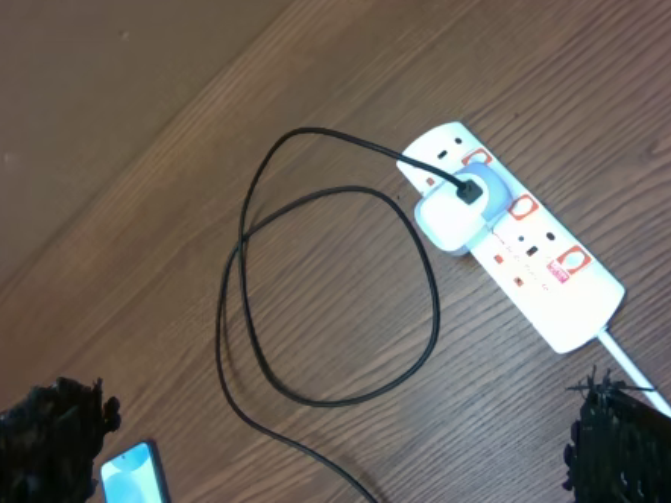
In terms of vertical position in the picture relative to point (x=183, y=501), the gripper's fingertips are further up.
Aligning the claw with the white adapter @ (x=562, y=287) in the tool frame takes 15.7 centimetres to the right and 11.6 centimetres down.
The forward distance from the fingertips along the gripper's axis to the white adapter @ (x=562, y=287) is 23.4 centimetres.
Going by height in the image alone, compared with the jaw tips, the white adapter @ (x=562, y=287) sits higher.
